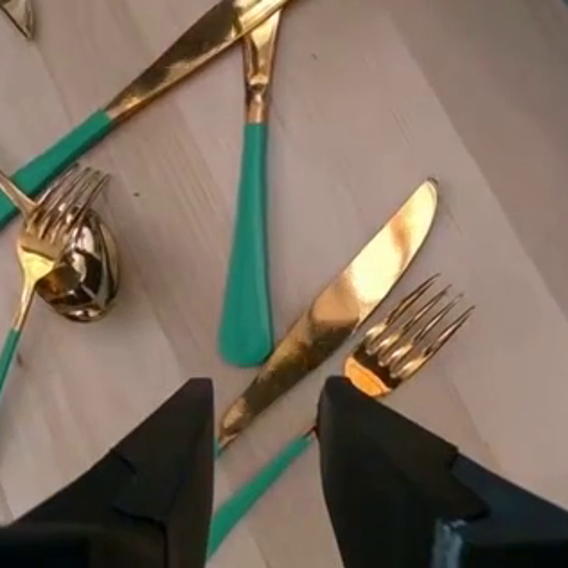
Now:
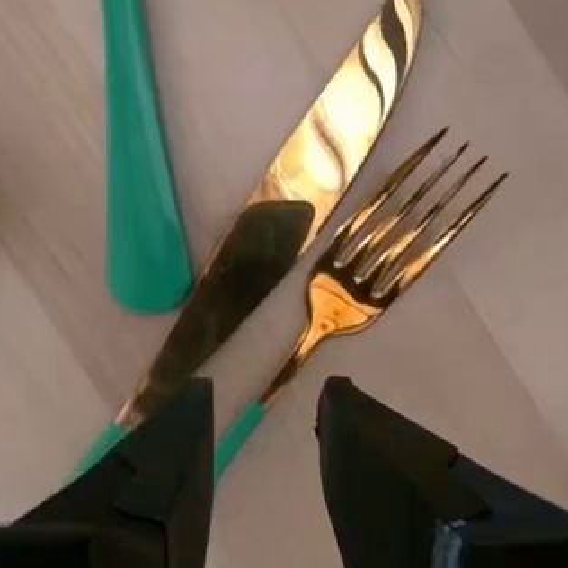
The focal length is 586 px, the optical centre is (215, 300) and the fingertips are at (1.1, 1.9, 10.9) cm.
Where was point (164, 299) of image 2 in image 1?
[250, 358]
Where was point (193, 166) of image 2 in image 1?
[282, 278]
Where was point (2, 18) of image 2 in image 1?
[178, 175]
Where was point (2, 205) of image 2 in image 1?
[160, 288]
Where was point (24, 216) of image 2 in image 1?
[172, 297]
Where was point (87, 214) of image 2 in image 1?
[211, 300]
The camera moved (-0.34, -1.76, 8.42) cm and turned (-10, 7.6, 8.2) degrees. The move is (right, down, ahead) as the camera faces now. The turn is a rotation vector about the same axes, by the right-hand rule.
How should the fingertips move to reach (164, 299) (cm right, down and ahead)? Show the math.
Same point in image 1: (250, 358)
Lens distortion: small
Corrected for the turn = (250, 358) rotated by (10, -7.6, -8.2) degrees = (173, 256)
Disparity in y = 256 − 299 = -43 px
Pixels from centre = 256 − 300 = -44 px
Depth = (focal length × move down − pixels from centre × move ahead) ÷ disparity = (586 × (-1.76) − (-44) × 8.42) ÷ (-43) = (-1031.36 − (-370.48)) ÷ (-43) = -660.88 ÷ (-43) = 15.4 cm
Right of the camera = (x − centre x) × depth ÷ focal length = (164 − 215) × 15.4 ÷ 586 = -1.3 cm
Down from the camera = (y − centre y) × depth ÷ focal length = (299 − 300) × 15.4 ÷ 586 = 0.0 cm
Offset = (right, down, depth) − fingertips = (-1.3, 0.0, 15.4) − (1.1, 1.9, 10.9) = (-2.4, -1.9, 4.5) cm
Is that point where the fingertips would close? no
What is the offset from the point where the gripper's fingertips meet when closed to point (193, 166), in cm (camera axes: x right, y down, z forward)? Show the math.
Same point in image 1: (282, 278)
Lens distortion: small
Corrected for the turn = (282, 278) rotated by (10, -7.6, -8.2) degrees = (193, 171)
Disparity in y = 171 − 166 = 5 px, too small to triangulate
Depth ≈ 15.1 cm
Right of the camera = (x − centre x) × depth ÷ focal length = (193 − 215) × 15.1 ÷ 586 = -0.6 cm
Down from the camera = (y − centre y) × depth ÷ focal length = (166 − 300) × 15.1 ÷ 586 = -3.5 cm
Offset = (right, down, depth) − fingertips = (-0.6, -3.5, 15.1) − (1.1, 1.9, 10.9) = (-1.7, -5.4, 4.2) cm
Is that point where the fingertips would close? no
